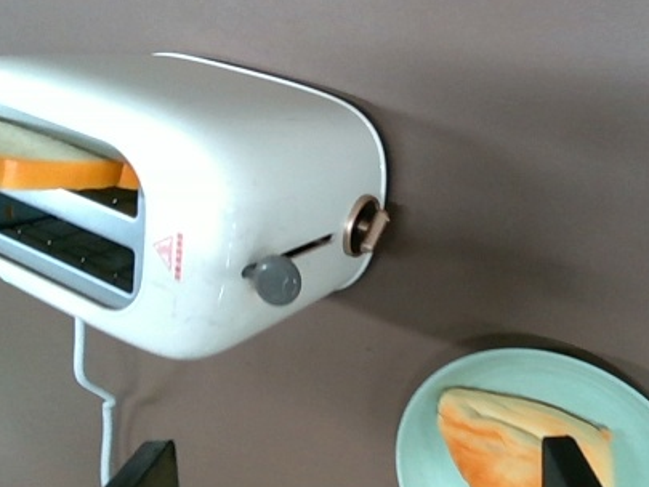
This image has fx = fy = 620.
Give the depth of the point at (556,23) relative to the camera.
32.7 centimeters

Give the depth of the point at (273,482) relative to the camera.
52.9 centimeters

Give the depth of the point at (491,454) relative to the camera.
36.8 centimeters

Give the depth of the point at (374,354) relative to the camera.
44.5 centimeters

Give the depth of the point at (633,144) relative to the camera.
31.9 centimeters

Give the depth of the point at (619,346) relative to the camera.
34.8 centimeters

